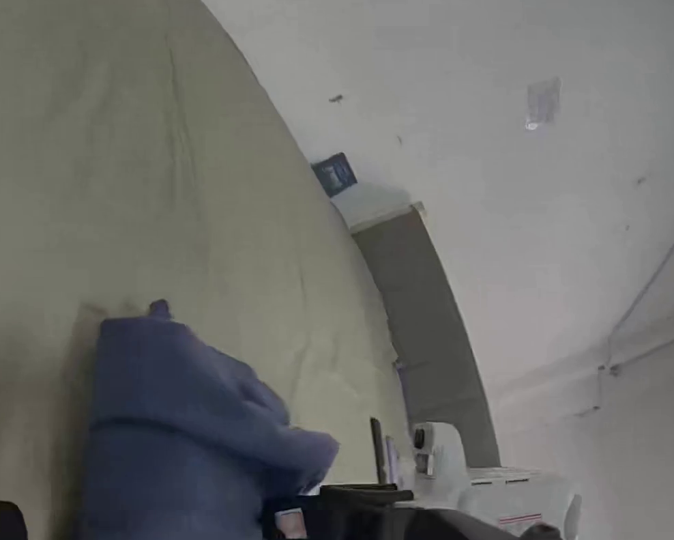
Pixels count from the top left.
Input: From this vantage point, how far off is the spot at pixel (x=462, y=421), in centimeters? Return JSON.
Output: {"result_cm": 115.7}
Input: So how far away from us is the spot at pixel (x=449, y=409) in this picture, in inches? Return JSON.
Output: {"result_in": 46.6}
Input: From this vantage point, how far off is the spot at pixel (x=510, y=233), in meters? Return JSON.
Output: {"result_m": 2.069}
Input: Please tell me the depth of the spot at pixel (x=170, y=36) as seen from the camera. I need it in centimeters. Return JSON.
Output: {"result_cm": 40.8}
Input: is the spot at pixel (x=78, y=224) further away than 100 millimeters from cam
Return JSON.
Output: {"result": true}
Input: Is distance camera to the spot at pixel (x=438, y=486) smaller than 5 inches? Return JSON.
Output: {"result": false}
